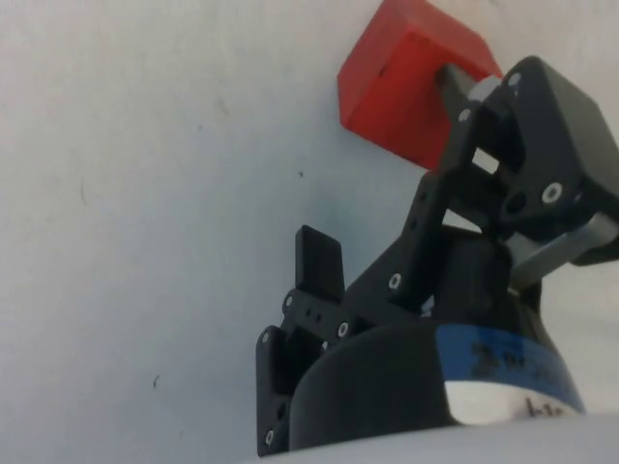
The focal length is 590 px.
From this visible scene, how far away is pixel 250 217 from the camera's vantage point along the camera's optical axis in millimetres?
338

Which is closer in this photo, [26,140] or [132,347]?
[26,140]

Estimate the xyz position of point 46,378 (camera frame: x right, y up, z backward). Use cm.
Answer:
(-19.5, -10.1, -43.8)

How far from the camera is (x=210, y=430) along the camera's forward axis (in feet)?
1.583

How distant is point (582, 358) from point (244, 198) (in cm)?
26.5

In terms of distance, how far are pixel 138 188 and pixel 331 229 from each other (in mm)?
111

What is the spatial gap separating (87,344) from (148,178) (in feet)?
0.512

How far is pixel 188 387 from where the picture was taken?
17.51 inches

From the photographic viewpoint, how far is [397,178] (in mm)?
319

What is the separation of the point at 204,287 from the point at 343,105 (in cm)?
17.3

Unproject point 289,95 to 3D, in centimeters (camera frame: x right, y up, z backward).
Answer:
(-1.1, 7.2, -28.8)

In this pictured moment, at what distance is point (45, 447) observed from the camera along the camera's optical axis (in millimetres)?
500

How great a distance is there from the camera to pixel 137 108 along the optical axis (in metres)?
0.294

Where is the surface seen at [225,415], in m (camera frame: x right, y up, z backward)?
(-0.068, -0.137, -0.468)

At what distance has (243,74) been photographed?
28.1cm

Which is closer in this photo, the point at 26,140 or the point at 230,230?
the point at 26,140

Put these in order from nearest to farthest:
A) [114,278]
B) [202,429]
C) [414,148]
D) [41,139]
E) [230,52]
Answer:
[414,148]
[230,52]
[41,139]
[114,278]
[202,429]

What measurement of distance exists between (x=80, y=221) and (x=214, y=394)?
17.9cm

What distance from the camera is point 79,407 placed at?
46.2cm

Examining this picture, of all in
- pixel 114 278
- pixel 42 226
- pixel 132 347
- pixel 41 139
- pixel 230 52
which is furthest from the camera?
pixel 132 347

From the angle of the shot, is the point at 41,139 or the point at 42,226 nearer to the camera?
the point at 41,139

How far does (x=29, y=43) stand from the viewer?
10.72 inches

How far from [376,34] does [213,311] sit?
0.217 meters
